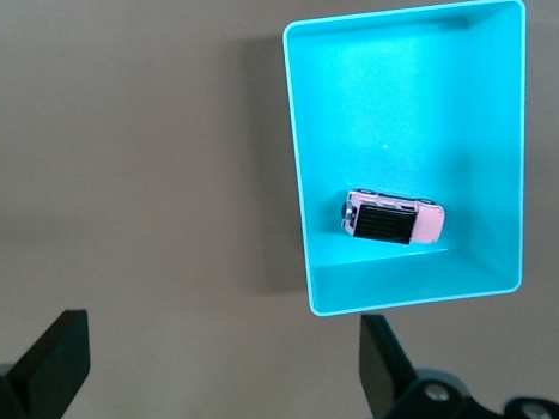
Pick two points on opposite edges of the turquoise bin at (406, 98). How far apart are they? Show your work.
Real span ≈ 25.3 cm
Edges: (295, 168), (523, 146)
Span in pixels = √((523 - 295)² + (168 - 146)²) = 229 px
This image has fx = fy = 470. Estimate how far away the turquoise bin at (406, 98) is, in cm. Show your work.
Depth = focal length · real span / span in pixels = 470 · 25.3 / 229 = 51.9 cm
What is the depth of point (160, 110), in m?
0.565
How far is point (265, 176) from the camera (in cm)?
58.7
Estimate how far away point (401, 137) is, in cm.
58.0
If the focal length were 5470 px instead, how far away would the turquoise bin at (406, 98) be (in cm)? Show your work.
Depth = focal length · real span / span in pixels = 5470 · 25.3 / 229 = 604.3 cm
